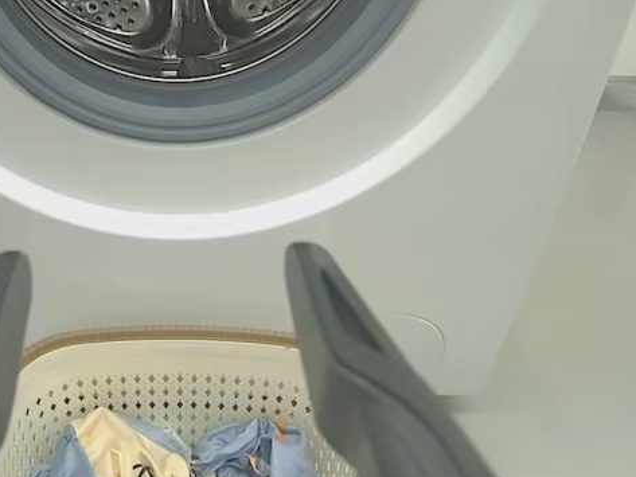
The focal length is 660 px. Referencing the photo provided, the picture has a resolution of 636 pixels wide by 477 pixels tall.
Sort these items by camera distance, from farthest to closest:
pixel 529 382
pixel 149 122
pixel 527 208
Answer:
pixel 529 382
pixel 527 208
pixel 149 122

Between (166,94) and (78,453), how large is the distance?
0.850 feet

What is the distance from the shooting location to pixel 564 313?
791 millimetres

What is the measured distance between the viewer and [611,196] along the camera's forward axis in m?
1.006

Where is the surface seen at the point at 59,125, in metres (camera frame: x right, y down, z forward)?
(-0.176, -0.078, 0.430)

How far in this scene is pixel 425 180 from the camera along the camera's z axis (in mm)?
482

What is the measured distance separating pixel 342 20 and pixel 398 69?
0.050 metres

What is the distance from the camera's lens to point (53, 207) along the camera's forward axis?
17.48 inches

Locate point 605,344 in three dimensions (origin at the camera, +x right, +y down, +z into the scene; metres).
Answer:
(0.281, 0.105, 0.761)

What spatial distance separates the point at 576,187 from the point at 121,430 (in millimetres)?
750

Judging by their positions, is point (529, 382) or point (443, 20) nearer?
point (443, 20)

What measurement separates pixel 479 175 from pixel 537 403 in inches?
11.25

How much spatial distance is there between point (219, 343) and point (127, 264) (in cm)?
9.3

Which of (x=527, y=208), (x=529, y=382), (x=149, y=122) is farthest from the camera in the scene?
(x=529, y=382)

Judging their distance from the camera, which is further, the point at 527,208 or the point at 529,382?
the point at 529,382

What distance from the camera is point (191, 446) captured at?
53.3 centimetres

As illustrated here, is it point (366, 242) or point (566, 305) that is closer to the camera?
point (366, 242)

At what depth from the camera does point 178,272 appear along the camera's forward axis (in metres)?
0.489

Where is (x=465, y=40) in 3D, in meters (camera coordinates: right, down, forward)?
(0.092, -0.126, 0.447)

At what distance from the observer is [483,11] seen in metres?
0.440

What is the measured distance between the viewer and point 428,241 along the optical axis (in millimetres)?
513

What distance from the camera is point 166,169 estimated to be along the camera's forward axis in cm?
45.7

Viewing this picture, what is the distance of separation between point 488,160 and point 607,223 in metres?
0.525
